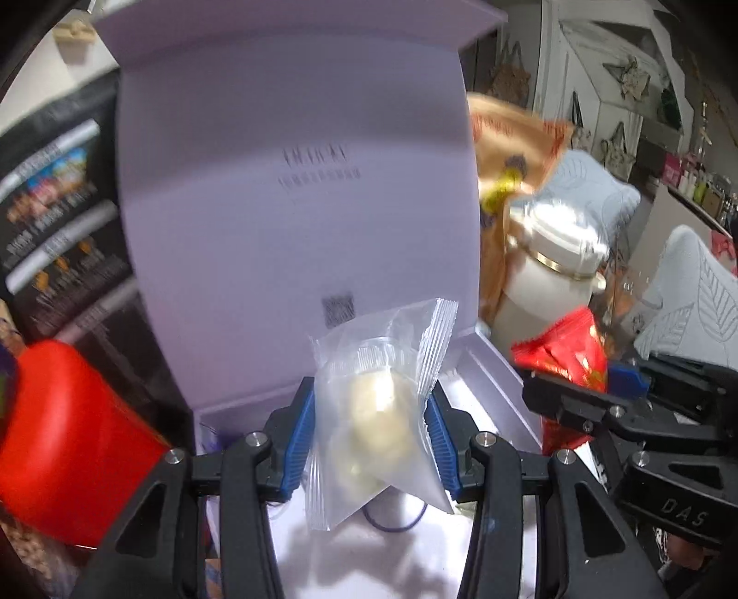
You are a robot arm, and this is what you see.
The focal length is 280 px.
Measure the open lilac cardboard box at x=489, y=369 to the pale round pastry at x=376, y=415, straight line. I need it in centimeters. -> approximately 15.3 cm
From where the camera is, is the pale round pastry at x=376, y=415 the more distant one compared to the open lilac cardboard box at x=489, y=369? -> no
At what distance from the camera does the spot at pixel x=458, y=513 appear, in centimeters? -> approximately 15.8 cm
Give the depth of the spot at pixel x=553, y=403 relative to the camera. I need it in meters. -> approximately 0.099 m
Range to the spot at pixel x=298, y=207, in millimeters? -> approximately 138 mm
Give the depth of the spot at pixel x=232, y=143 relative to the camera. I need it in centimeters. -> approximately 11.3 cm
